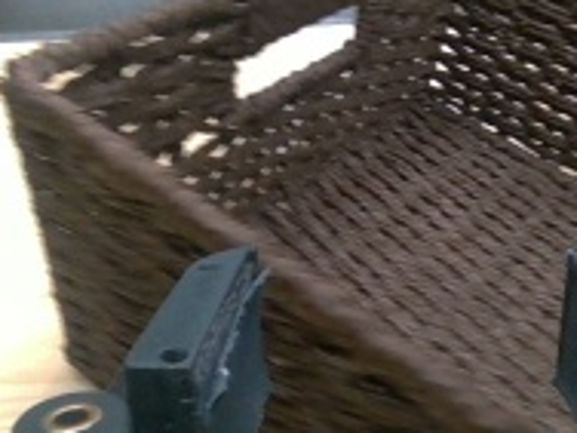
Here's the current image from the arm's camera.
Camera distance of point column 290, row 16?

268 mm

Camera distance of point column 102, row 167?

175 mm

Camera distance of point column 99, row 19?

1666 mm

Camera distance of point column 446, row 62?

371 mm

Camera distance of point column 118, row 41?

217 mm

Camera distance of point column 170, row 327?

78 mm

